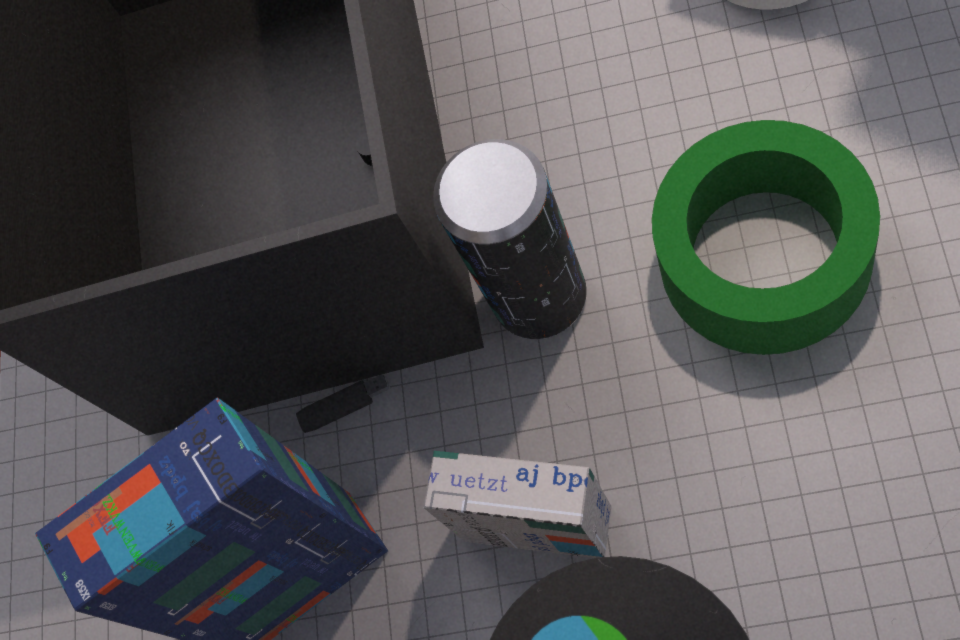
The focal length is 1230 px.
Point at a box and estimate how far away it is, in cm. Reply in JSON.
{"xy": [210, 535], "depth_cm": 50.6}
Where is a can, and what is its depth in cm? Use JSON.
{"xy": [511, 237], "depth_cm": 55.1}
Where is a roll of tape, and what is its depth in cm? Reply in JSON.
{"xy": [766, 170], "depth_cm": 64.9}
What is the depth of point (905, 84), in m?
0.677
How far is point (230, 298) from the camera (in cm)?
56.6
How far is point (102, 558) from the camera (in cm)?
49.0
